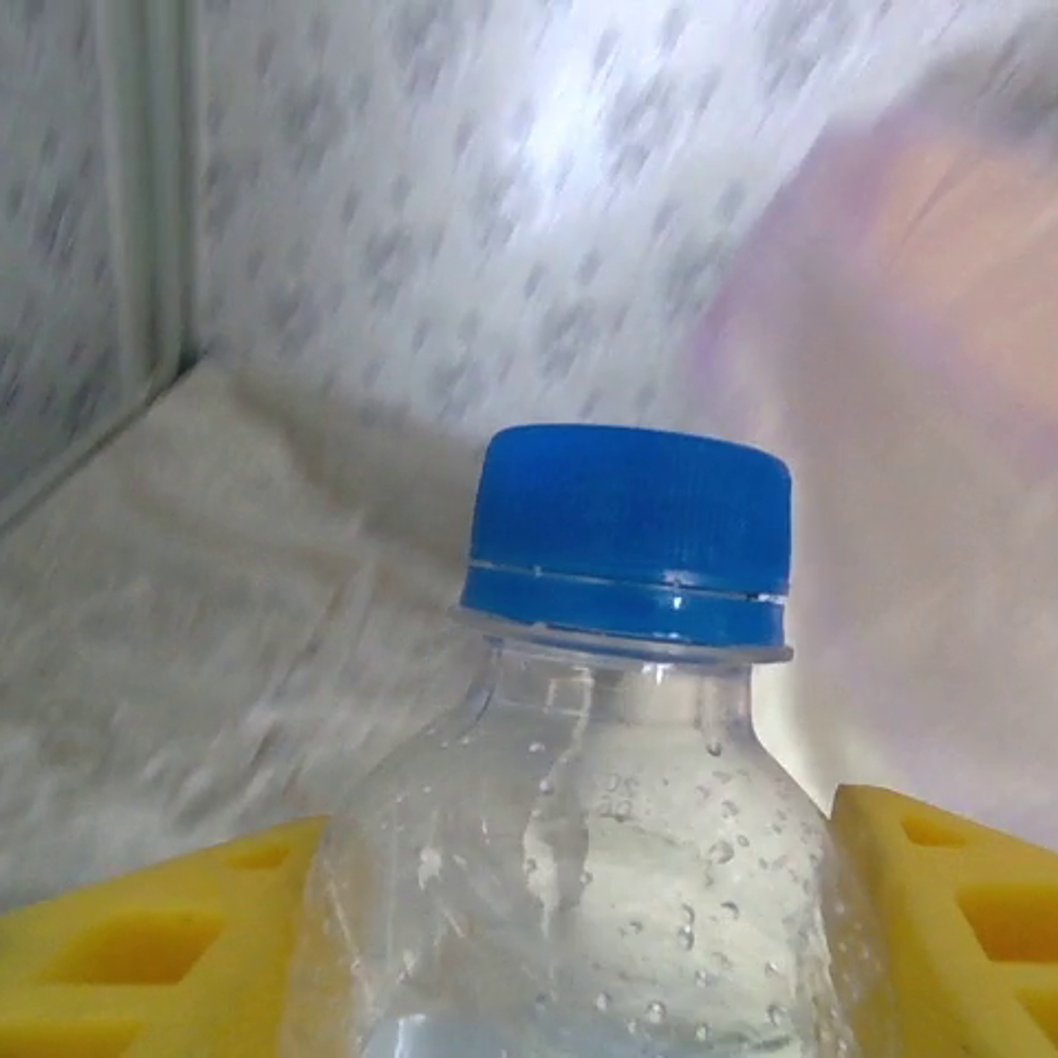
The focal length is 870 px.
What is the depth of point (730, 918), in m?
0.068
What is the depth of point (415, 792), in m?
0.077
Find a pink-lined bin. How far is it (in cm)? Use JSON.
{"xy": [1017, 378], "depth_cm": 36.9}
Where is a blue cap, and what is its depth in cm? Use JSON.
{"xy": [624, 530], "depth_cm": 7.5}
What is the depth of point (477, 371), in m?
0.552
